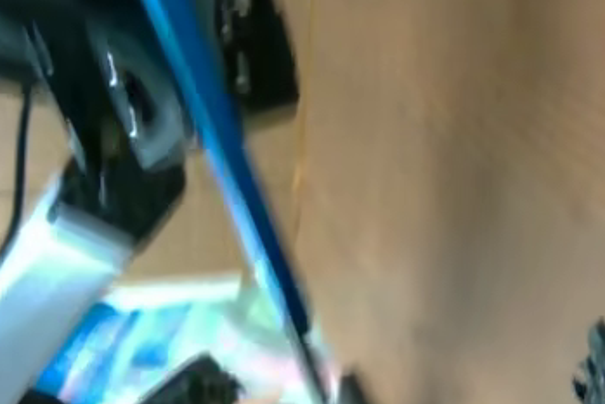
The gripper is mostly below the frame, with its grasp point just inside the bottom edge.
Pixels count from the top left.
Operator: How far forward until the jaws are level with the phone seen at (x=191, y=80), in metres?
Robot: 0.069 metres
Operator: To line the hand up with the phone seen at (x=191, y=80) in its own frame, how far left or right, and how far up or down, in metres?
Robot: 0.050 metres left / 0.035 metres up
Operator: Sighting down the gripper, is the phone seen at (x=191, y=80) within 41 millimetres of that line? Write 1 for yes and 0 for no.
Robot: 0
